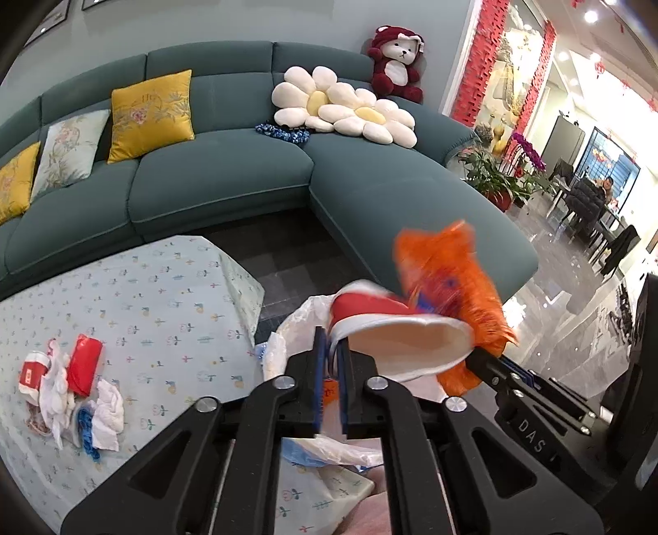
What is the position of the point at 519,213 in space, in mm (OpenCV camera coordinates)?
(2165, -621, 2264)

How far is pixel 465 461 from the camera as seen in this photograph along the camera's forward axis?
0.144 feet

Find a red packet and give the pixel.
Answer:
(84, 362)

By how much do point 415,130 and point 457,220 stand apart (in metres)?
0.81

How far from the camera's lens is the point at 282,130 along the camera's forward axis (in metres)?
1.01

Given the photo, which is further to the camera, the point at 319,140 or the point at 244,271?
the point at 319,140

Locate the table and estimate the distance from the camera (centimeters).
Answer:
(156,296), 35.5 centimeters

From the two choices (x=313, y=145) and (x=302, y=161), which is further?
(x=313, y=145)

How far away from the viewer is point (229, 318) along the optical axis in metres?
0.36

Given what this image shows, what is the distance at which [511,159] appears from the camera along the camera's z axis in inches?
72.71

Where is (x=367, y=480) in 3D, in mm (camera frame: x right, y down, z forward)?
(58, 328, 285)

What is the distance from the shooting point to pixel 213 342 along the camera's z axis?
32.6 cm

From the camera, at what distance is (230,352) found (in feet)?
1.05

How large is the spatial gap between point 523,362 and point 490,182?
1.18 m

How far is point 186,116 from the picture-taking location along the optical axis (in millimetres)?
847

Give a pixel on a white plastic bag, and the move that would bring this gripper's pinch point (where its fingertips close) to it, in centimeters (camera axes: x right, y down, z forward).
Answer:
(288, 329), offset (-5.6, 5.0, 20.5)

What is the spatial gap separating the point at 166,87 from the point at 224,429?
1.31 meters

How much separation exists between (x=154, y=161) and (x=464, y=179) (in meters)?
1.81

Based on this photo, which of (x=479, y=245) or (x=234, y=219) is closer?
(x=479, y=245)

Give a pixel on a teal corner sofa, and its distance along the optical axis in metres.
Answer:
(230,180), 0.786 metres

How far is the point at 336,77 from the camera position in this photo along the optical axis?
120.1cm
